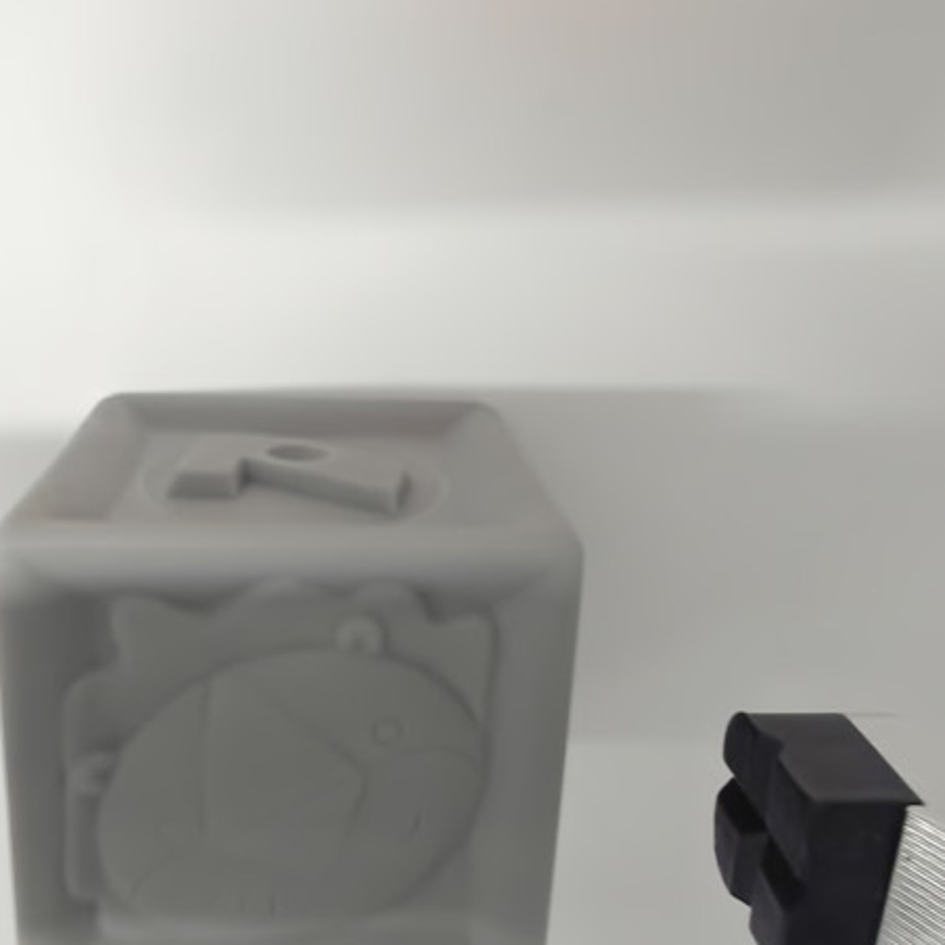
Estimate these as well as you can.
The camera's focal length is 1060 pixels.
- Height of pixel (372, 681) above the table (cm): 5.1
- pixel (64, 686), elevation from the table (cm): 5.2
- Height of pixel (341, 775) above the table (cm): 5.2
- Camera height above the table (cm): 14.0
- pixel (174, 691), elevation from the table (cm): 5.2
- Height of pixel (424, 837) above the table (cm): 5.2
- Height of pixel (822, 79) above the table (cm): 0.0
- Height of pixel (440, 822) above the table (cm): 5.2
